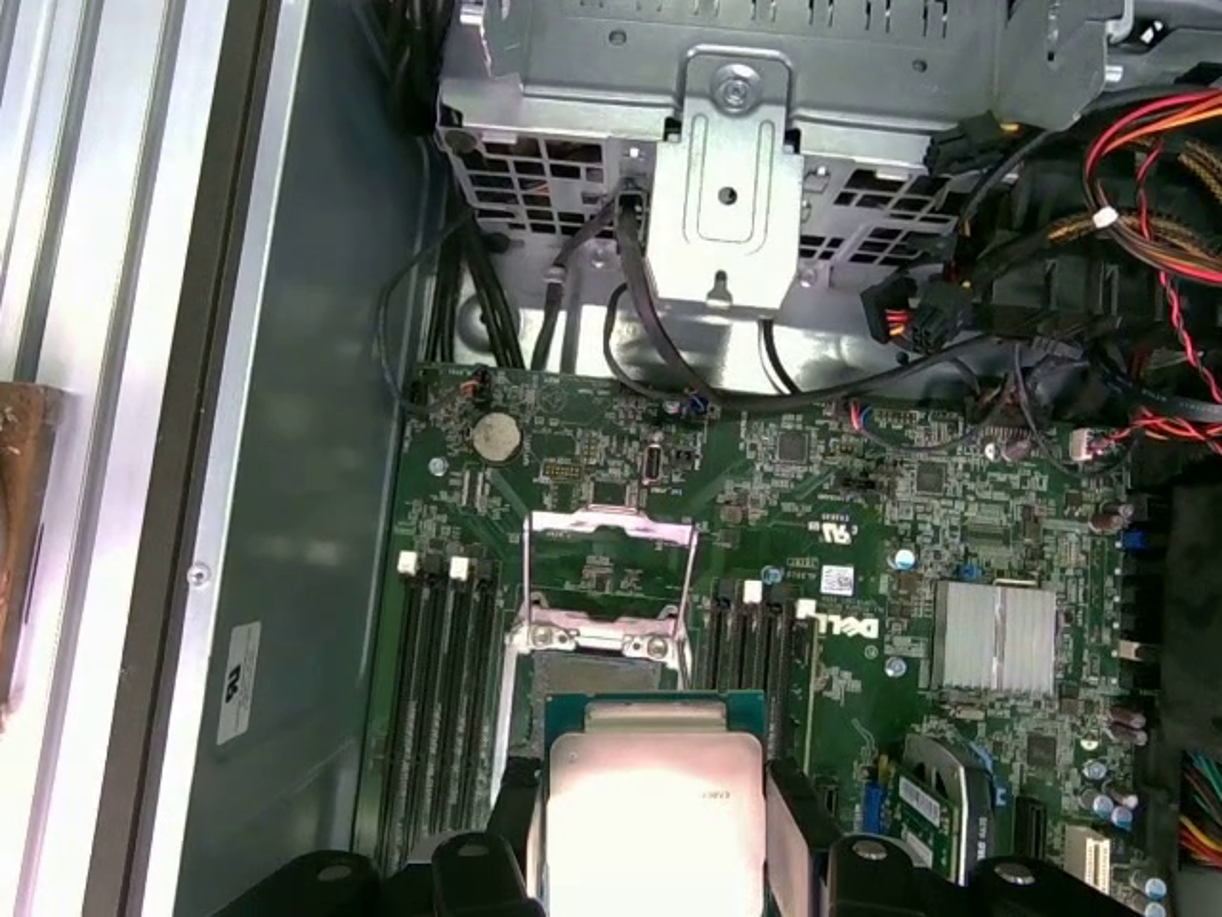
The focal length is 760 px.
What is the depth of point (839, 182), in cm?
26.0
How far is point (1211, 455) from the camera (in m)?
0.274
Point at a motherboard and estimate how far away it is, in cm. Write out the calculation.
Position in the image: (596, 535)
Opposite edges: (381, 614), (1120, 645)
Span in pixels = sqrt((1120 - 381)^2 + (645 - 614)^2) = 740 px
Real span: about 30.3 cm
Depth = focal length * real span / span in pixels = 760 * 30.3 / 740 = 31.1 cm
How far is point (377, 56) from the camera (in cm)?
24.2
